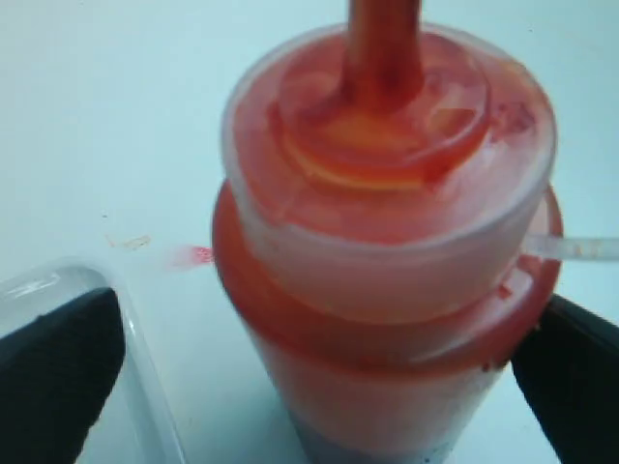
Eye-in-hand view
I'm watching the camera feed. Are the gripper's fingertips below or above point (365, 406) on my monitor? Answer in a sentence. In the camera image, the gripper's fingertips are above point (365, 406).
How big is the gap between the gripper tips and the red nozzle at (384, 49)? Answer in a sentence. The gap is 3.0 inches.
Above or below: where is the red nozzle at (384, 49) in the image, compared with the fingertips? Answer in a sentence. In the image, the red nozzle at (384, 49) is above the fingertips.
